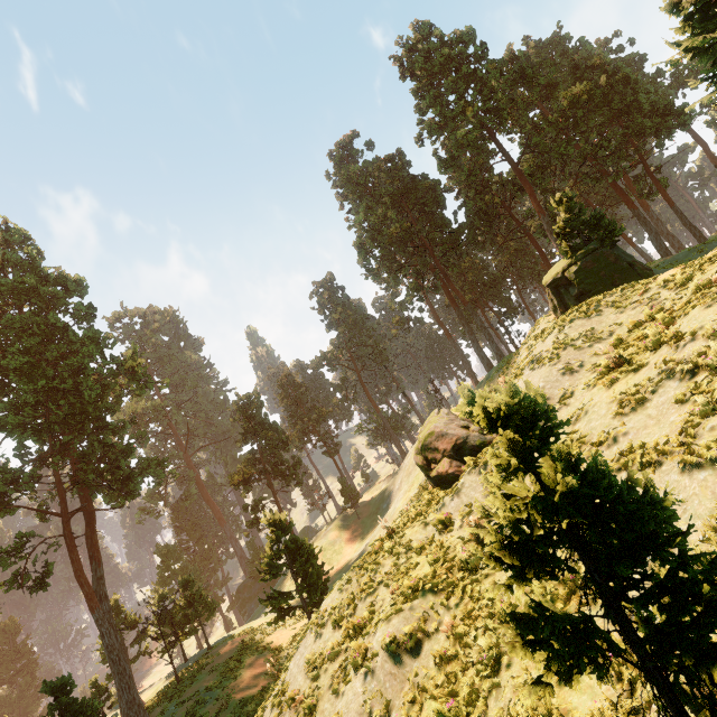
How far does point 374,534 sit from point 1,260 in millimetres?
42619

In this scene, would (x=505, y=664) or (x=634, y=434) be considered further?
(x=634, y=434)

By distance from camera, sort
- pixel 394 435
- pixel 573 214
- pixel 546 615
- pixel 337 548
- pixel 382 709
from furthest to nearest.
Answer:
1. pixel 394 435
2. pixel 337 548
3. pixel 573 214
4. pixel 382 709
5. pixel 546 615

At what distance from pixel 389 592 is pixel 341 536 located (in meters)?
40.8

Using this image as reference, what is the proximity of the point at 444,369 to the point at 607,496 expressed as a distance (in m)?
76.9

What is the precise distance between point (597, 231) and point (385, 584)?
19.9 metres

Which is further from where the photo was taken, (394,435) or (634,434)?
(394,435)

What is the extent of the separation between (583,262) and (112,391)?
40.0m

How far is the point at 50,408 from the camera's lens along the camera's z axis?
26812 millimetres

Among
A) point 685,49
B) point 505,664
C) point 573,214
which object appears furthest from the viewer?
point 573,214

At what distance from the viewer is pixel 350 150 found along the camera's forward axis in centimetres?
5444

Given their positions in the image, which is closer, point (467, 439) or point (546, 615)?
point (546, 615)

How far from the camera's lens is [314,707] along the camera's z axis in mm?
9586

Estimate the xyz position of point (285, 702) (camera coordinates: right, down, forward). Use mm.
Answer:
(-2288, 10743, 11180)

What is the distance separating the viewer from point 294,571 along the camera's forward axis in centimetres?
2241

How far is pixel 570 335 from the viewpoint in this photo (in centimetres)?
1373

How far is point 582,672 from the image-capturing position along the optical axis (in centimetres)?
252

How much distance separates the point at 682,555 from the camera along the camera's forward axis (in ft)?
9.08

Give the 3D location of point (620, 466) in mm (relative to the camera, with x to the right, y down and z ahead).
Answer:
(5604, 2316, 7680)

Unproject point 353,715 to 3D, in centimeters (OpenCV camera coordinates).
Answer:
(-11, 796, 800)

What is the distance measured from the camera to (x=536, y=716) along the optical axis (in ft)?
17.0

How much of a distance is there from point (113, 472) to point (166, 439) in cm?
4096

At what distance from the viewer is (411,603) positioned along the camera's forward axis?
9.19m
